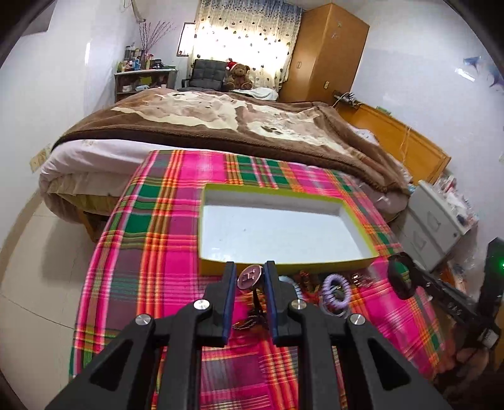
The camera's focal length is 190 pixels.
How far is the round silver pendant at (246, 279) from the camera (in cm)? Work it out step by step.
Physical size ~ 2.0 cm
Endpoints: (239, 288), (260, 265)
Apparent size = sqrt((260 - 239)**2 + (288 - 265)**2) = 31 px
Depth = focal length * physical size / apparent size = 190 * 2.0 / 31 = 12.3 cm
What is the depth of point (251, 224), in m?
0.30
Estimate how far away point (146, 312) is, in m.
0.17
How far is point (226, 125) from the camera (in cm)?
80.9
